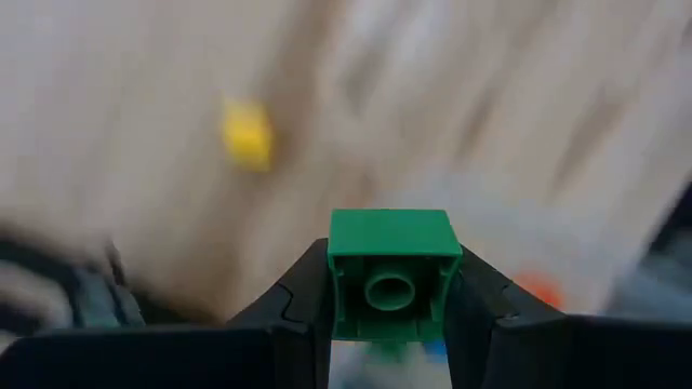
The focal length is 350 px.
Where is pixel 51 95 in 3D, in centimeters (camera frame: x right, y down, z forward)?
(-23.0, -7.9, 26.9)

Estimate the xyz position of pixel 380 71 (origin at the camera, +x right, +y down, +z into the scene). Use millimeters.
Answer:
(27, -107, 296)

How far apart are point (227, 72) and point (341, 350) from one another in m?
0.265

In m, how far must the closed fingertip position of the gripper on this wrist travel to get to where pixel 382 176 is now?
0.205

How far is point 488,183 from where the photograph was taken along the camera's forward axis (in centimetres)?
32.2

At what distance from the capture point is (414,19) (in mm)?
293

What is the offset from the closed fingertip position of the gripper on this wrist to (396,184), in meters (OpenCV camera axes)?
(0.033, -0.031, 0.203)

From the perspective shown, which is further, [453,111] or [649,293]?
[649,293]

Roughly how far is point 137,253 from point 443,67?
306 mm

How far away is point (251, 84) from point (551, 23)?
26.8 centimetres

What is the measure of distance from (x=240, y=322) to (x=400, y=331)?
5.5 centimetres

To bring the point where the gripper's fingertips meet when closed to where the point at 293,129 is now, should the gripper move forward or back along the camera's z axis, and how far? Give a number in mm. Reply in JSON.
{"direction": "forward", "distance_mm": 185}

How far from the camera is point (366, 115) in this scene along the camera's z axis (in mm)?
300

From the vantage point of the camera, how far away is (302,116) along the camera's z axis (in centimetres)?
29.4

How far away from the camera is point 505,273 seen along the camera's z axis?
13.30 inches

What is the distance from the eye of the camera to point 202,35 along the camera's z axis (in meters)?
0.276

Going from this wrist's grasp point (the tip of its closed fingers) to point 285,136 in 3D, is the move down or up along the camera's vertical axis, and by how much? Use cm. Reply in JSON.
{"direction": "up", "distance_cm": 7.0}

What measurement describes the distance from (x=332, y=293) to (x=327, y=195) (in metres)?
0.218

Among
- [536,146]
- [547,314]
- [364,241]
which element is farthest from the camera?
[536,146]

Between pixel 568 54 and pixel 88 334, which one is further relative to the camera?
pixel 568 54

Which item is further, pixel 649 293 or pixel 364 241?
pixel 649 293

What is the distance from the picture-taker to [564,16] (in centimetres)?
30.8

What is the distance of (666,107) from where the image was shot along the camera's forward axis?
333 mm

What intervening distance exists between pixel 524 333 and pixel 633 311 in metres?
0.417

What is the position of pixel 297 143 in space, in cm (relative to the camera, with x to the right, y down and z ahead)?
(-4.3, -4.6, 29.7)

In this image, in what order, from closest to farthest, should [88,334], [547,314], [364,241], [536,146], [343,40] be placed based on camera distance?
[88,334], [547,314], [364,241], [343,40], [536,146]

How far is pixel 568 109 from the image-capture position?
32.1cm
